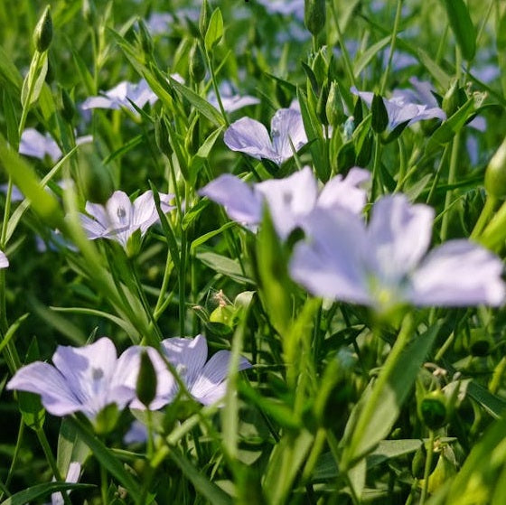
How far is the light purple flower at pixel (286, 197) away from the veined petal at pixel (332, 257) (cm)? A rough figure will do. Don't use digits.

three centimetres

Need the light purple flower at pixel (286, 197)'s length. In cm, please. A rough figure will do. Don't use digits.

three centimetres

